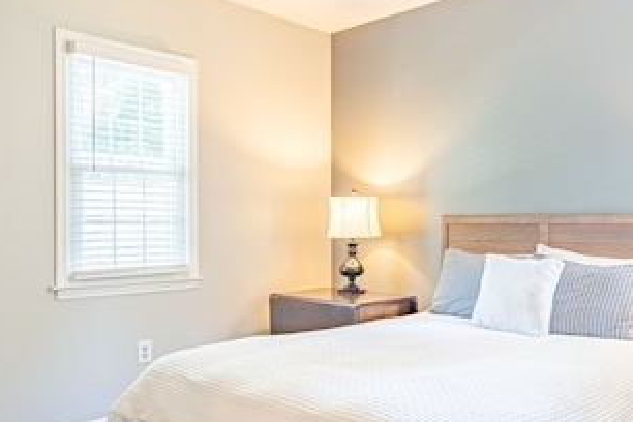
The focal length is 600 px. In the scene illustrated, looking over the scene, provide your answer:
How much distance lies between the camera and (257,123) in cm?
427

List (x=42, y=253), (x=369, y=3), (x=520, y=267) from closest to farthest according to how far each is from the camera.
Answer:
(x=520, y=267), (x=42, y=253), (x=369, y=3)

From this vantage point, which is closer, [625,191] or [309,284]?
[625,191]

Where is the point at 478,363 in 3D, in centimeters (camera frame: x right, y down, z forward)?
(60, 56, 212)

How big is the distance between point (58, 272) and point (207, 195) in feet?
3.17

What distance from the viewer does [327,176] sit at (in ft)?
15.4

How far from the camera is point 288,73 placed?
4441 millimetres

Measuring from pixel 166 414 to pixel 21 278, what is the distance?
1530 mm

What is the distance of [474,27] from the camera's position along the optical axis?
12.1 feet

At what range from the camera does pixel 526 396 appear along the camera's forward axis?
1775 mm

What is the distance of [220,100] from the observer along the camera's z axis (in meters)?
4.07

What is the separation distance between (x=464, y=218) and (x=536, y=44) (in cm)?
113

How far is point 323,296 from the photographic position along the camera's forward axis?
397cm

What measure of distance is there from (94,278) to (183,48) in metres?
1.47

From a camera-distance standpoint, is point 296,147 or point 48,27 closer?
point 48,27

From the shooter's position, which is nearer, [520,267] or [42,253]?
[520,267]

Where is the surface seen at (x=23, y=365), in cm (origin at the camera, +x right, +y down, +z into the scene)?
(-146, 79, 334)

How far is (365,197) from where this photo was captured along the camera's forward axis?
164 inches

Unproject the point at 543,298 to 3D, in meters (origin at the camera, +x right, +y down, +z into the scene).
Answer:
(1.07, 0.42, 2.68)

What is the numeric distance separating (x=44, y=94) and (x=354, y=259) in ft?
6.80

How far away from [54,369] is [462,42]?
3010mm

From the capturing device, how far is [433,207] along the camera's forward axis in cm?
395

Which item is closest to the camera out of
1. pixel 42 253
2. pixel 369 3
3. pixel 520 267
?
pixel 520 267
